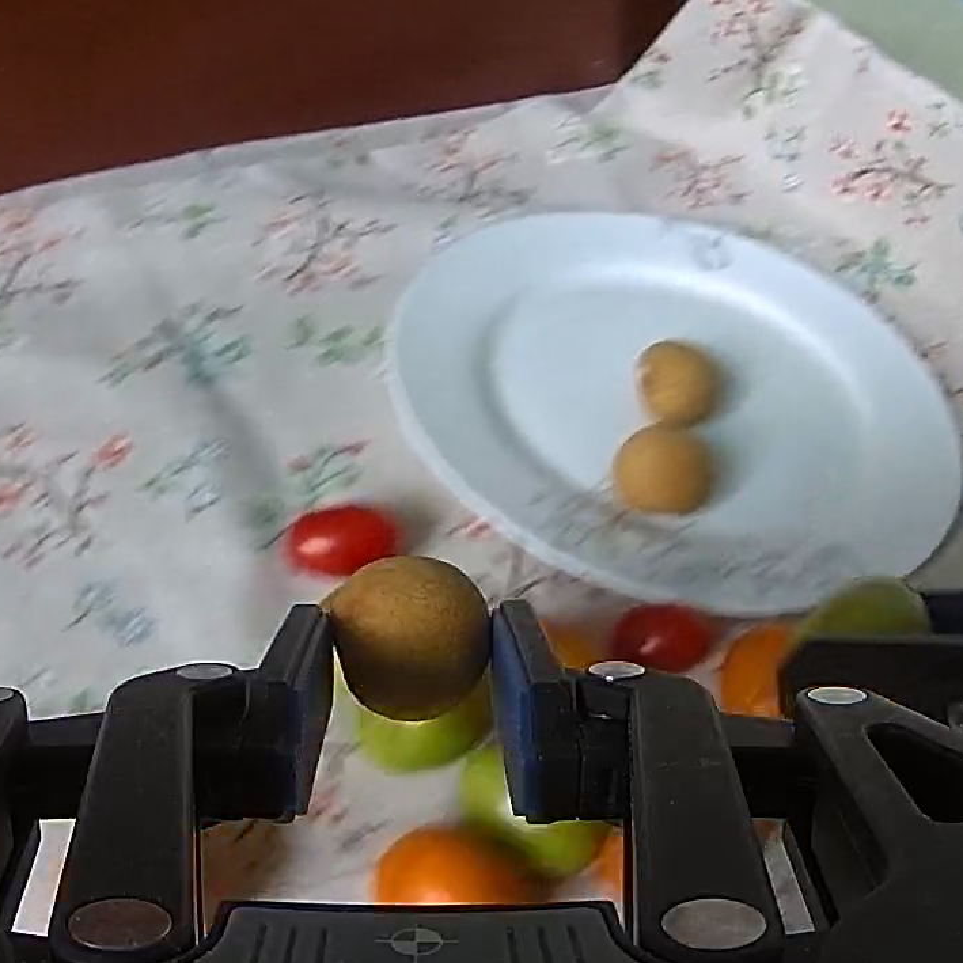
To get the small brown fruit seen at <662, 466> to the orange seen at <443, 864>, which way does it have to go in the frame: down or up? down
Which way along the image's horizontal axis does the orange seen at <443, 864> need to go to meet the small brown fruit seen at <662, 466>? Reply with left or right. right
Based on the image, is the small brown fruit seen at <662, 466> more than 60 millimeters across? nope
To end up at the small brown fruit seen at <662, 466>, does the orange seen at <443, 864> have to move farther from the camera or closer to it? farther
